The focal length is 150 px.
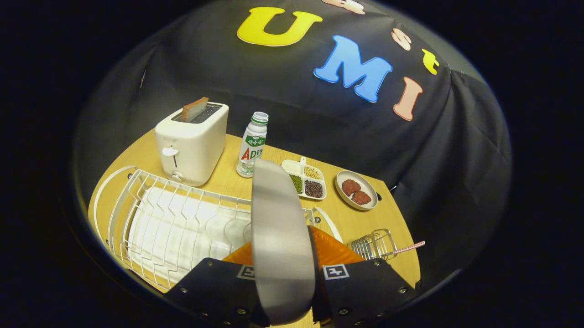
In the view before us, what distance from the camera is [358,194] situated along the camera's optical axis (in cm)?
49.1

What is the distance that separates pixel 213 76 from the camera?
39.9 centimetres

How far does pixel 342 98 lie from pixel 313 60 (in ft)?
0.765

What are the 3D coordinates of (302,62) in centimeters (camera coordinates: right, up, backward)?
(2.6, 47.9, -43.2)

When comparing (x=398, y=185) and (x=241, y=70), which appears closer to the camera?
(x=241, y=70)

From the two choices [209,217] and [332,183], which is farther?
[332,183]

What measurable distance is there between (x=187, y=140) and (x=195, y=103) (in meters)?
0.126

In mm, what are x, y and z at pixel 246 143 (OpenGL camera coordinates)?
(-108, 66, -312)

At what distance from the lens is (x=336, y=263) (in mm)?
76

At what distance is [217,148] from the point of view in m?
0.352

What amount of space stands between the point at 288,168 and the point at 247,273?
42.0 centimetres

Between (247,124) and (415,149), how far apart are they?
39.54 inches

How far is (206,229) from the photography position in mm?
226

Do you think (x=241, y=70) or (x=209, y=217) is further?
(x=241, y=70)

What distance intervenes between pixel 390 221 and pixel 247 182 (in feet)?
1.670

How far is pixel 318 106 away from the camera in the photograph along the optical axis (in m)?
0.578

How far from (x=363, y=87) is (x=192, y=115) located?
679mm

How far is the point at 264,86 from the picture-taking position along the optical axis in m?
0.482

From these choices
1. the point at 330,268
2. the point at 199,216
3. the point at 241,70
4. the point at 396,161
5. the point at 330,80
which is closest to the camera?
the point at 330,268

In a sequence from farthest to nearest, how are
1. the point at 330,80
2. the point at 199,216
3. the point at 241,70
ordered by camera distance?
the point at 330,80, the point at 241,70, the point at 199,216

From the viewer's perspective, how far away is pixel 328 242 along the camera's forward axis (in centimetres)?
10.4

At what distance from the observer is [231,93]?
18.50 inches

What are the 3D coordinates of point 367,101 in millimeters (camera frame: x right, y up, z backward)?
(346, 379, -588)
